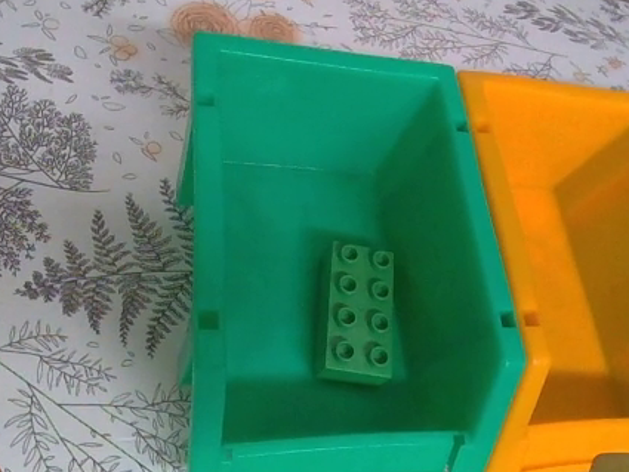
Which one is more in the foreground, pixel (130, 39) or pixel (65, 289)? pixel (65, 289)
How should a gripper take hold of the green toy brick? The gripper should close on two opposite sides of the brick and lift it straight up.
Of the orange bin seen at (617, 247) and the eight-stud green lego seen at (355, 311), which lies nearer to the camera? the eight-stud green lego
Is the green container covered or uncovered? The green container is uncovered, with its interior in plain view.
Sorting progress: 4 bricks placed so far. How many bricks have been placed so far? So far, 4 bricks have been placed.
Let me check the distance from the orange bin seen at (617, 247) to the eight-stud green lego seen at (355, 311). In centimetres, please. ~16.0 cm
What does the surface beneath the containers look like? The surface is pale and decorated with a printed pattern of plants and flowers.
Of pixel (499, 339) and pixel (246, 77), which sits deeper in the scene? pixel (246, 77)
